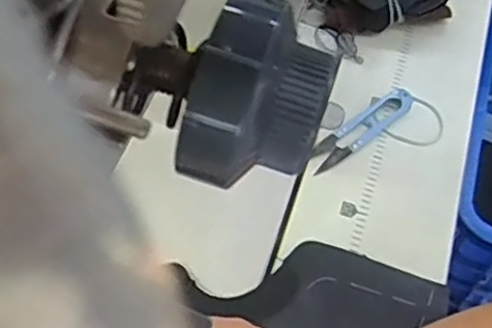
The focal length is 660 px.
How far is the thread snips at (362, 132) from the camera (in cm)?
50.4
